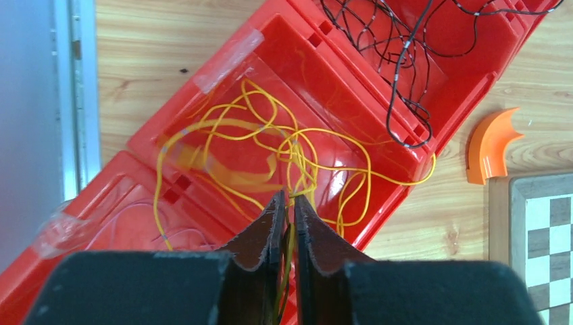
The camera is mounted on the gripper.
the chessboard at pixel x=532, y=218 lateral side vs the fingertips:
Right.
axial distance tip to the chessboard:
66 millimetres.
